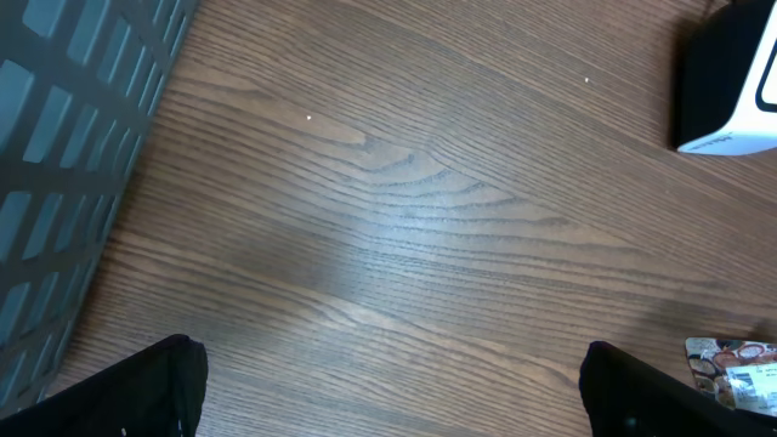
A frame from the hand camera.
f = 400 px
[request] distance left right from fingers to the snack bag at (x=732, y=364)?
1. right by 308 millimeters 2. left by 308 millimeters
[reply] 1
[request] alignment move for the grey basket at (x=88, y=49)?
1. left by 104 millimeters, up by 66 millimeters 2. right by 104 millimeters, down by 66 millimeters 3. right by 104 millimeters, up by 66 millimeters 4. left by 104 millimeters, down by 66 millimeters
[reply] 1
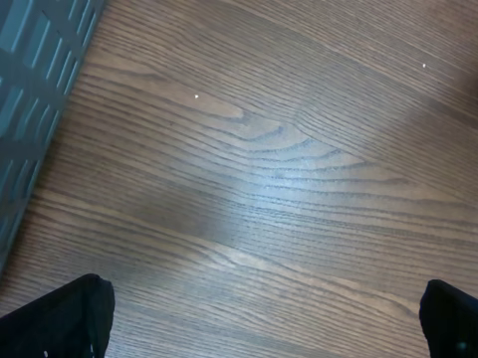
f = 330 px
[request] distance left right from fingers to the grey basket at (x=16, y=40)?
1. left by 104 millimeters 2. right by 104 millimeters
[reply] 1
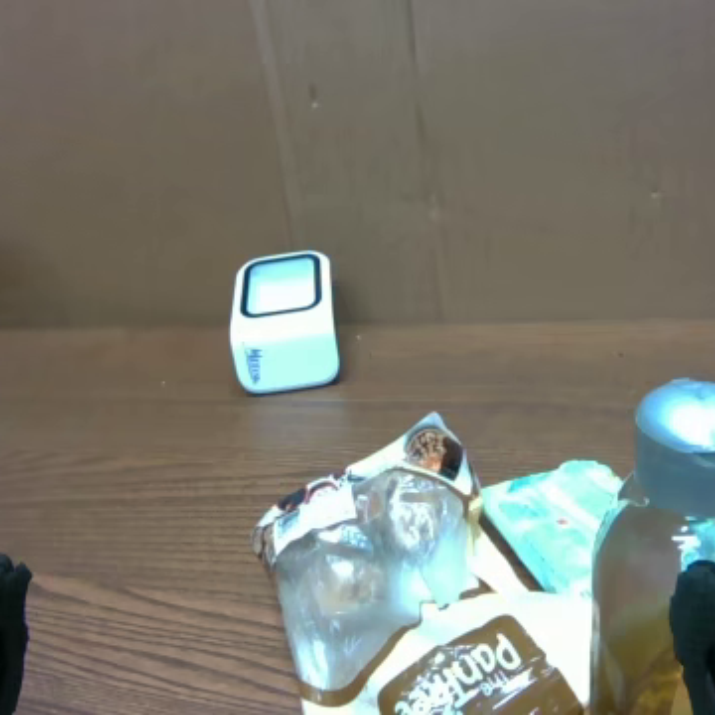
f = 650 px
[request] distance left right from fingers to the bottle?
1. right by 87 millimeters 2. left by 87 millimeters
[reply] 1
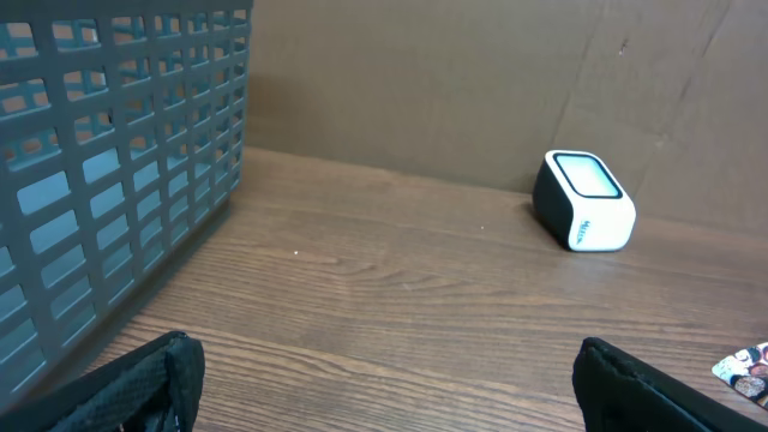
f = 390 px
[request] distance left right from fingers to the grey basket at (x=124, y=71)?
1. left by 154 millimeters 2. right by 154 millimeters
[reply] 1
